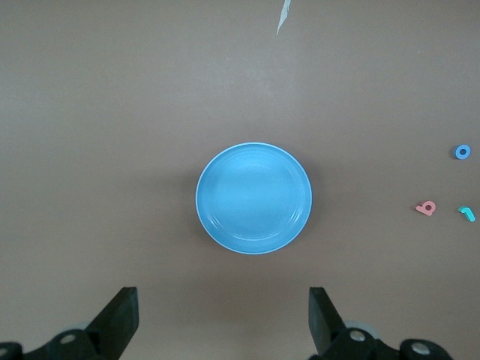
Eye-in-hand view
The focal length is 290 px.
Operator: How far forward, along the gripper's axis, is the blue plate located at x=253, y=190 from the tips of the jaws? Answer in centimeters. Tell me briefly.
Robot: 35.0 centimetres along the approach axis.
Operator: Looking at the gripper, is the blue plate located at x=253, y=190 off to its left or its right? Tell me briefly.
Robot: right
